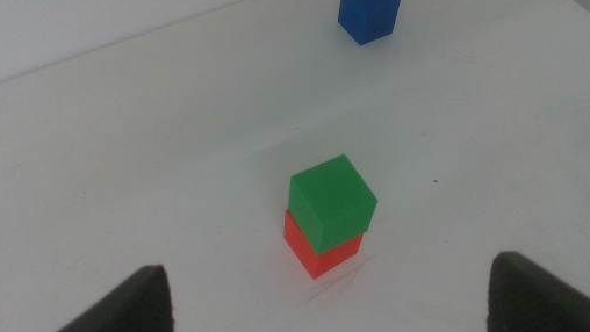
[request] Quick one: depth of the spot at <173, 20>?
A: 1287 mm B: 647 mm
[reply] B: 647 mm
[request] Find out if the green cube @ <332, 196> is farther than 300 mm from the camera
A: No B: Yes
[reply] B: Yes
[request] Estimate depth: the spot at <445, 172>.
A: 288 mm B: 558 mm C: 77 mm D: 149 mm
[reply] B: 558 mm
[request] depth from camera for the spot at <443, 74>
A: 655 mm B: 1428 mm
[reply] A: 655 mm
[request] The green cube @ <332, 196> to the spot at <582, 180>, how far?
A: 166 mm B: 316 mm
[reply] B: 316 mm
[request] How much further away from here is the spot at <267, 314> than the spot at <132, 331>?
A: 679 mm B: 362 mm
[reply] B: 362 mm
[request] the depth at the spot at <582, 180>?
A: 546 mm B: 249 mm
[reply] A: 546 mm
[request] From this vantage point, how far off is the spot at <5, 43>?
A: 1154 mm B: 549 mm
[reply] B: 549 mm
